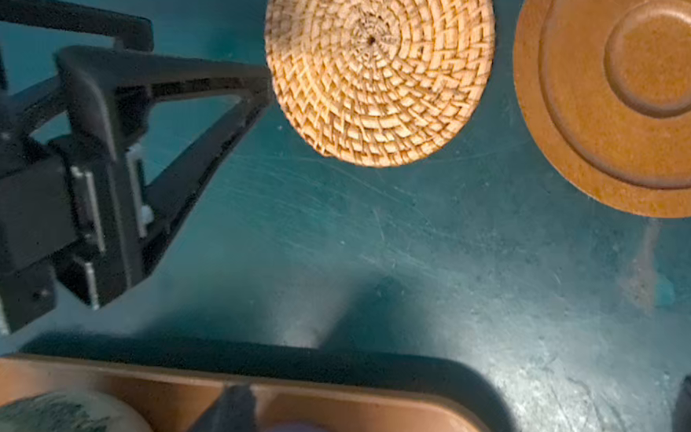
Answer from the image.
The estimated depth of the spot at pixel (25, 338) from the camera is 0.355 metres.
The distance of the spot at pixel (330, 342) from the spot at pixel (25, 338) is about 0.190 metres.
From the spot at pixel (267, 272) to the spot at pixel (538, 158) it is 0.139 metres.
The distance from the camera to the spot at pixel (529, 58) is 0.189 metres.
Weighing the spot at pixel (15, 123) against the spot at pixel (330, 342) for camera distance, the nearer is the spot at pixel (15, 123).
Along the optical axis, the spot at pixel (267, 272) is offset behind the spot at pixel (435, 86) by 0.059 metres.
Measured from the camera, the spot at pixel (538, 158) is 0.205 metres away.
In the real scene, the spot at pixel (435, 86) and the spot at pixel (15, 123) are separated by 0.138 metres, point to point.
